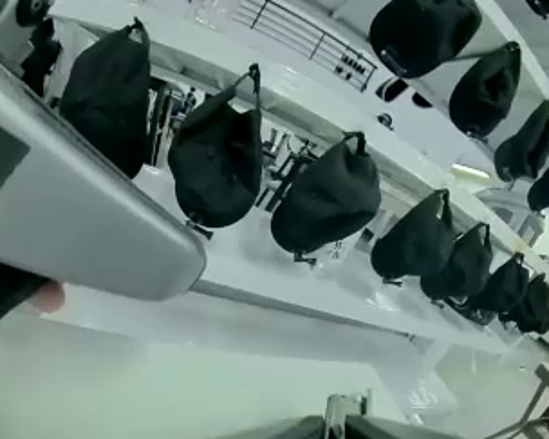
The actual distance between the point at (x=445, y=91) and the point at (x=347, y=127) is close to 81 centimetres.
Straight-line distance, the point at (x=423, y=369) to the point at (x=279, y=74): 168 centimetres.
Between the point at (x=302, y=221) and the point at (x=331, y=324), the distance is 123 centimetres.
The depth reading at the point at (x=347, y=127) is 51 centimetres.
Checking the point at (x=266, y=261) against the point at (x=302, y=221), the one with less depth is the point at (x=302, y=221).
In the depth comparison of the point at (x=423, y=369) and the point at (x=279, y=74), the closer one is the point at (x=279, y=74).
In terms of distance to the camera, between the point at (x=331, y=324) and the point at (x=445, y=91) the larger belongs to the point at (x=331, y=324).
